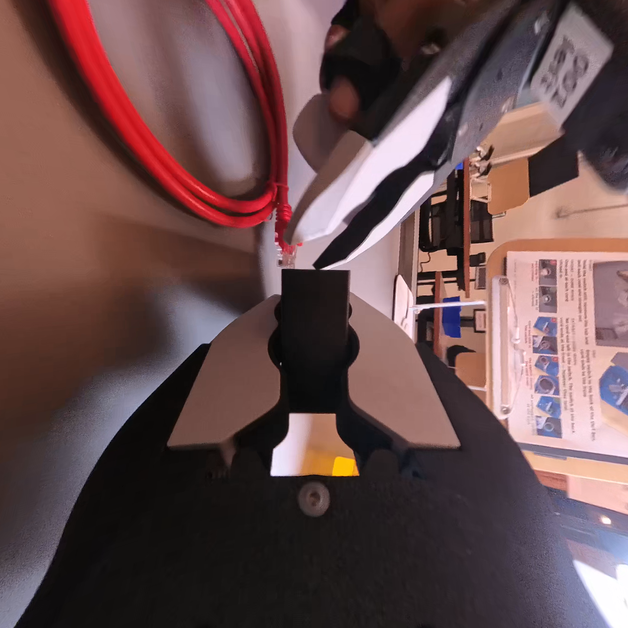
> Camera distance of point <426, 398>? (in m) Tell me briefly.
The distance between the lens and point <426, 398> is 0.074 m.
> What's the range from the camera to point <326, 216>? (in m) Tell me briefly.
The scene depth at point <326, 216> is 0.124 m.
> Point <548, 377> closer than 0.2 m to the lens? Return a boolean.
False
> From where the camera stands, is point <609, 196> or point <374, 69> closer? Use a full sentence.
Out of point <609, 196> and point <374, 69>, closest to the camera is point <374, 69>.
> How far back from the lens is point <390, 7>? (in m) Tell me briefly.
Measured from the camera, point <390, 7> is 0.114 m away.
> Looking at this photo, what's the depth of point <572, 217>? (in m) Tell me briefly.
The depth of point <572, 217> is 3.834 m.
